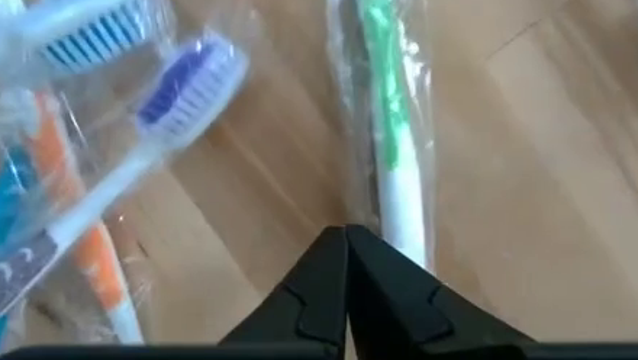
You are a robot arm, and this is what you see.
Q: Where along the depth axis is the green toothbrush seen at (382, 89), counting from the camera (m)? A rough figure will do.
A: 0.12 meters.
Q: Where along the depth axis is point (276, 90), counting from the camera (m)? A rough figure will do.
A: 0.13 meters.
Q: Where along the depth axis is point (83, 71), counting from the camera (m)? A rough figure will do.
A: 0.11 meters.
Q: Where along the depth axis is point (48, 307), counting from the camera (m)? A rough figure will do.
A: 0.13 meters.
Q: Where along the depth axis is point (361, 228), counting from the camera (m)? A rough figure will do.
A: 0.10 meters.
